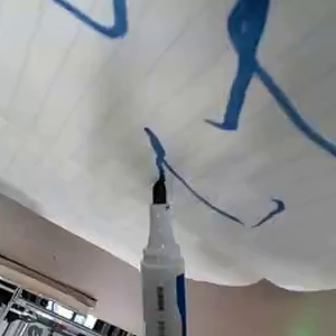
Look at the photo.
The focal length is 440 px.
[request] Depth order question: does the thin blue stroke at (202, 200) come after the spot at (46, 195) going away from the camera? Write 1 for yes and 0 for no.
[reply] 0
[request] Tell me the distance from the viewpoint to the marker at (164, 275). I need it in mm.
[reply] 130 mm
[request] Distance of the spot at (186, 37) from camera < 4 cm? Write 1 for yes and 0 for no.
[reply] 0
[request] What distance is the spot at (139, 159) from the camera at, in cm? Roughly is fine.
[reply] 14 cm
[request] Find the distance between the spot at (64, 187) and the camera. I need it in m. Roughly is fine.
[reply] 0.20 m
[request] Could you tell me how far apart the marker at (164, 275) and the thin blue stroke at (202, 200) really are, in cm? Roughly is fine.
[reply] 3 cm
